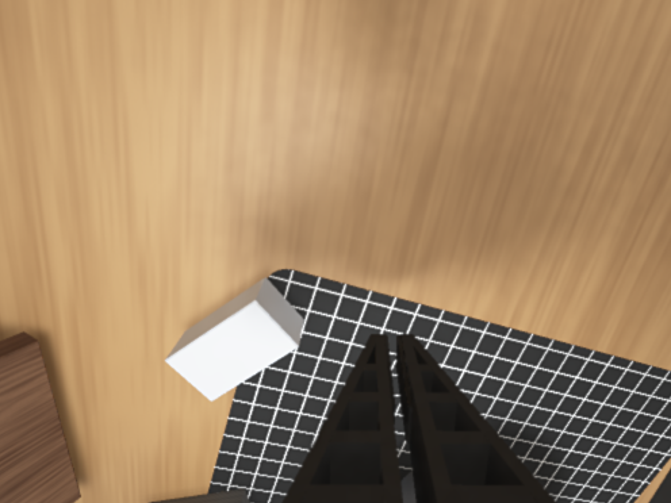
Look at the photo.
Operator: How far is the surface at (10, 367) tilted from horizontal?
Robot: 60°
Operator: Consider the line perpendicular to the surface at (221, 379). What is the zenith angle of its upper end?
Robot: 0°
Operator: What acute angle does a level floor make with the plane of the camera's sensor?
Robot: 23°
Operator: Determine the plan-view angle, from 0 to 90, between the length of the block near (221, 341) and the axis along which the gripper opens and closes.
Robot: 35°
